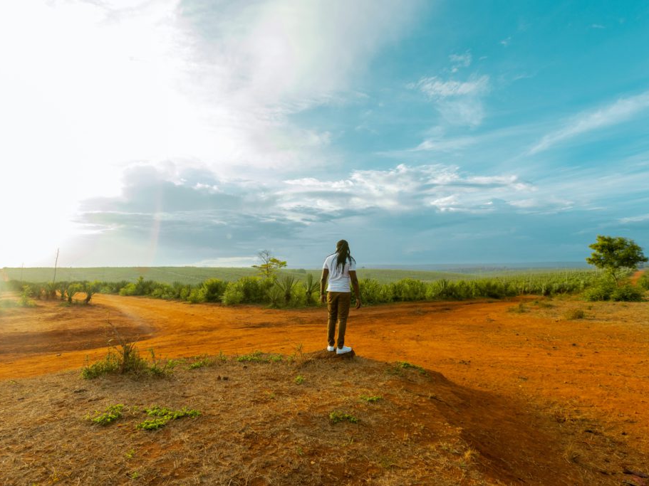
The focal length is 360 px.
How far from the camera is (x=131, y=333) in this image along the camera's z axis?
1260cm

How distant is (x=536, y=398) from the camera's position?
20.2 ft

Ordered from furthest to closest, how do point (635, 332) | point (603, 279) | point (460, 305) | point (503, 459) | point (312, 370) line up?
point (603, 279), point (460, 305), point (635, 332), point (312, 370), point (503, 459)

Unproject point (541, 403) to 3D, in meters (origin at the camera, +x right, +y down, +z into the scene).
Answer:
(3.60, 2.67, 5.99)

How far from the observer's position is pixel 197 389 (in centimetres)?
507

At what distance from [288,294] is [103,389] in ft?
45.6

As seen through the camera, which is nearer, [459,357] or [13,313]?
[459,357]

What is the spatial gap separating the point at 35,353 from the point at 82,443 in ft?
28.1

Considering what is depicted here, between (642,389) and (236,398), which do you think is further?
(642,389)

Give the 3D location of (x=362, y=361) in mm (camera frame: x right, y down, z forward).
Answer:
(717, 2228, 6697)

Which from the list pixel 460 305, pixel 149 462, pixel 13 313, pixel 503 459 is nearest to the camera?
pixel 149 462

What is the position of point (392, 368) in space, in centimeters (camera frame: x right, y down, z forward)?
(118, 219, 626)

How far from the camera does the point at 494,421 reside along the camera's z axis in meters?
4.98

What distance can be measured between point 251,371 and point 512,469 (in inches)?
157

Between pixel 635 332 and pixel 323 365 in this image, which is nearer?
pixel 323 365

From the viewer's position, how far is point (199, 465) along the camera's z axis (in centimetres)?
316

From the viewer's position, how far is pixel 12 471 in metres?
3.08

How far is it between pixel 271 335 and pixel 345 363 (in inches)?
214

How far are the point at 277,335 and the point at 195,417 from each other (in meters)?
7.47

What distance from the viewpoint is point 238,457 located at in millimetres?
3284

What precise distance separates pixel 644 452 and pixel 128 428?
626 cm

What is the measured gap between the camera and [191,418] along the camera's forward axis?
4.06 m

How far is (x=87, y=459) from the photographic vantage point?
3232 mm
